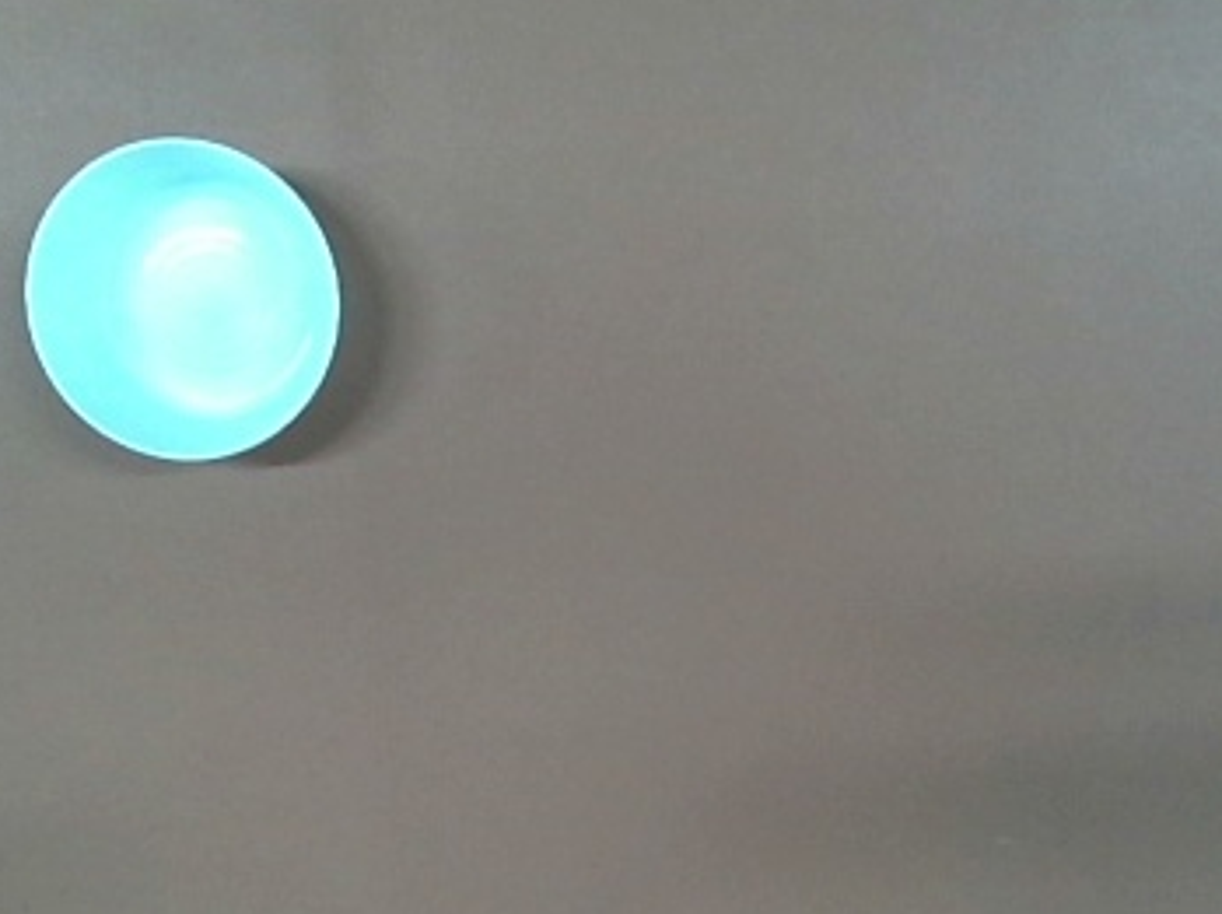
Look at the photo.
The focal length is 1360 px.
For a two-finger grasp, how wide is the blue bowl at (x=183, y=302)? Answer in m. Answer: 0.12 m
